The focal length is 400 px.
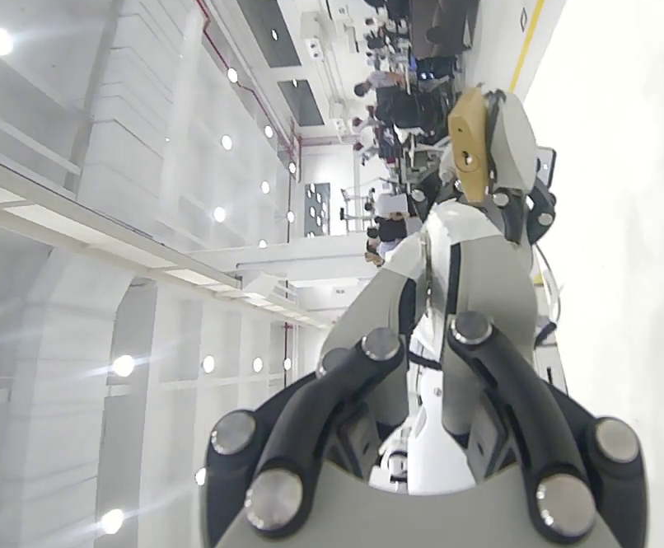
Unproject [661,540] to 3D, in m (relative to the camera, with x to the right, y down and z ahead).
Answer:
(0.305, 0.255, 0.327)

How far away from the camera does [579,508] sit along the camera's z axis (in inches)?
2.56

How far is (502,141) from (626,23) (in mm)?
258

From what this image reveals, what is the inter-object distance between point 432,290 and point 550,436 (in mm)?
75

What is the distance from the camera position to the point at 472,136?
0.229m

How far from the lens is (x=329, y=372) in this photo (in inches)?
4.09

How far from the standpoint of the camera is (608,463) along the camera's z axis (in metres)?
0.076

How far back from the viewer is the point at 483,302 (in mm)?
112

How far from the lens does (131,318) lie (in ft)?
17.405

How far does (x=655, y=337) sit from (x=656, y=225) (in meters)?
0.108

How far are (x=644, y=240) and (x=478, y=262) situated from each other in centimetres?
32.9

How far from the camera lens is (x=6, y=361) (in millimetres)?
3880

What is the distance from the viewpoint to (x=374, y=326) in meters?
0.114

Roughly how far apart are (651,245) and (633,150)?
0.318ft

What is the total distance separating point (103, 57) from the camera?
439.0 cm

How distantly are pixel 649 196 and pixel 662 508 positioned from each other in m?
0.295

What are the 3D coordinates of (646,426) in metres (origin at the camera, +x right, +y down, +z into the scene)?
(0.314, 0.157, 0.355)

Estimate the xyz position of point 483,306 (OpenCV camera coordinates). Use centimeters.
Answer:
(4.5, 1.0, 11.1)
